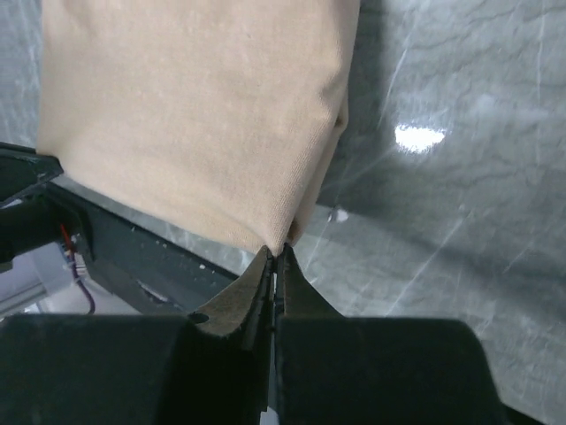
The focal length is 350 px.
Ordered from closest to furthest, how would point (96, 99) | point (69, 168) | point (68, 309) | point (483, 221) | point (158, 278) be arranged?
point (483, 221) → point (96, 99) → point (69, 168) → point (158, 278) → point (68, 309)

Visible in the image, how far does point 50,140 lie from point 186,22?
16.3 cm

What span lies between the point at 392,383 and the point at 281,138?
0.419 ft

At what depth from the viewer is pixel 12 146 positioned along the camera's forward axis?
0.26 metres

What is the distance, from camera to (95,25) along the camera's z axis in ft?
0.74

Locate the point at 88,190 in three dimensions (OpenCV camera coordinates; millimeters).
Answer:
(-222, -22, 380)

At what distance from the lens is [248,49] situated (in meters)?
0.16

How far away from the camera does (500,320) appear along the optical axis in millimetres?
145

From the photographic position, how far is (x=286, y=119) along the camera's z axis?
148 millimetres

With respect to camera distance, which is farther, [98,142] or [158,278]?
[158,278]

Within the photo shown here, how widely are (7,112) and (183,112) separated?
0.42 metres

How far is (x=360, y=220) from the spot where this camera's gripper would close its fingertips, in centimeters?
4.7

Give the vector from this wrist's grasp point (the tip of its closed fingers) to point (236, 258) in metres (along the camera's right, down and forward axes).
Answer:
(-0.033, 0.016, 0.100)

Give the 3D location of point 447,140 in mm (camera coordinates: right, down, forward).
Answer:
(60, -27, 133)

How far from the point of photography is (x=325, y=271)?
0.20 m

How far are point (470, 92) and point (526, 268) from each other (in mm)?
70

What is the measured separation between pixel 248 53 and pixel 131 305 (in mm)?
355

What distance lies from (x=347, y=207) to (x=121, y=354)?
14.9cm

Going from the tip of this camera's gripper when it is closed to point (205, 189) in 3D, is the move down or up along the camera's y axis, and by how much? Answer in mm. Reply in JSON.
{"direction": "up", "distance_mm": 29}

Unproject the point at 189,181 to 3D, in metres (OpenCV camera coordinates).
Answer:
(-0.053, -0.015, 0.183)

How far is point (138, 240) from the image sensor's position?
1.108 ft

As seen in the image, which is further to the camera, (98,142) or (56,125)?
(56,125)

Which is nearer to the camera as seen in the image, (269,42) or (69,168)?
(269,42)

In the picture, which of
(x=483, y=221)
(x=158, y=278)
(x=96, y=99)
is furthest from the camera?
(x=158, y=278)

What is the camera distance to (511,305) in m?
0.14

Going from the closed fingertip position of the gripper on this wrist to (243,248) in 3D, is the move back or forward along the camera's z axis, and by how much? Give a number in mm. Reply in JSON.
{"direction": "forward", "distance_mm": 20}

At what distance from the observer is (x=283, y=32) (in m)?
0.15
